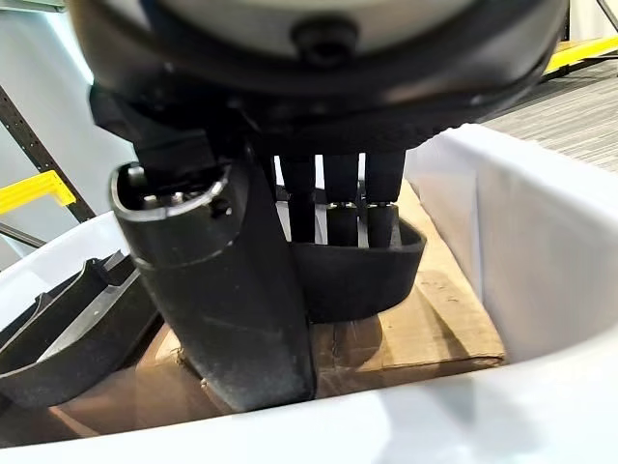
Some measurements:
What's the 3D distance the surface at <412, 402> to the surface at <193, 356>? About 6.1 centimetres.
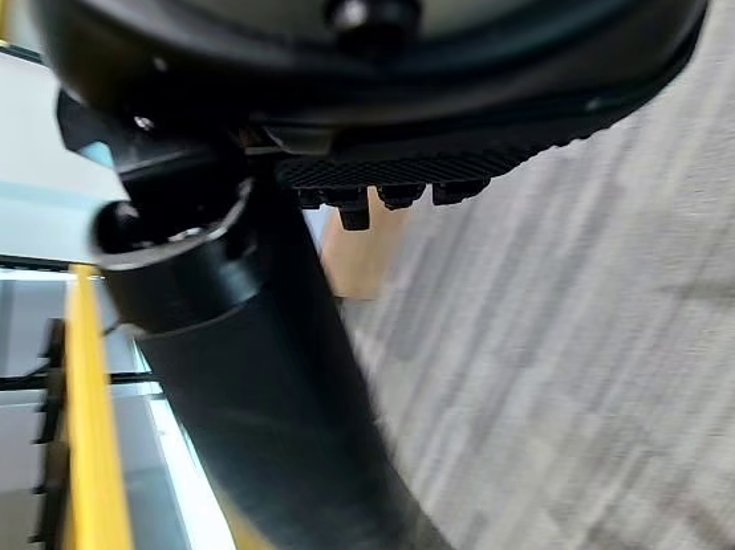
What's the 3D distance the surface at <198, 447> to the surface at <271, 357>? About 2.6 centimetres.
